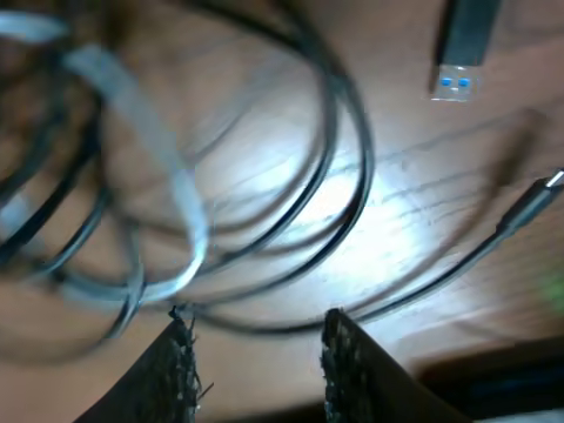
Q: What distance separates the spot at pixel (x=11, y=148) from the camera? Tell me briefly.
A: 16.3 centimeters or so.
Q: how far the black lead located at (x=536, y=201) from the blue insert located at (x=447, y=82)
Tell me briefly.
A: My estimate is 6.5 centimeters.
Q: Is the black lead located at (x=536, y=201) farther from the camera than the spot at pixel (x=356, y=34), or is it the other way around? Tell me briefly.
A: The black lead located at (x=536, y=201), I'd say.
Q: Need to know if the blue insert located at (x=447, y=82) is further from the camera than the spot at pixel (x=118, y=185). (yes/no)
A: No
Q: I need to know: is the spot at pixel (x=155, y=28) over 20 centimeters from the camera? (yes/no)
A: No
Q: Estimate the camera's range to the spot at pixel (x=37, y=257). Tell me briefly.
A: Close to 19.6 centimeters.
